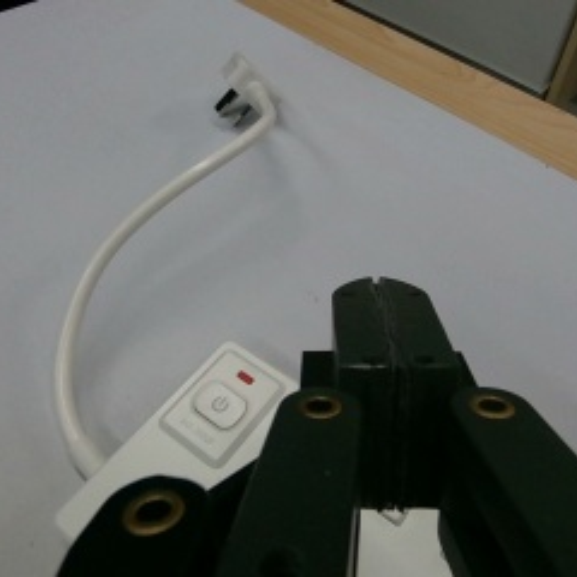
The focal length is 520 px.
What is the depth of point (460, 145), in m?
0.33
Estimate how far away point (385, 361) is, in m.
0.08
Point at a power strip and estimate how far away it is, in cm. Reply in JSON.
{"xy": [198, 438], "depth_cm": 17.8}
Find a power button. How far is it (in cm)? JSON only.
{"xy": [219, 405], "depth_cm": 18.6}
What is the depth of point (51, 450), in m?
0.20
